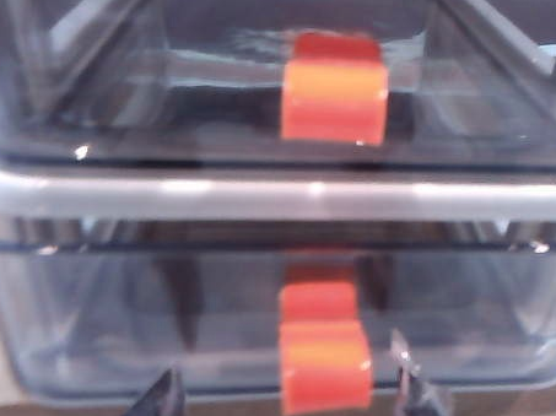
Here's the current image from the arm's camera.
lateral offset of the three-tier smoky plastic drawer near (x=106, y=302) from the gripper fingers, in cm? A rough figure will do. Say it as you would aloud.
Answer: Four centimetres to the left.
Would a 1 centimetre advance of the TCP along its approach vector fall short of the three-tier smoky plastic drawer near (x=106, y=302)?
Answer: Yep.
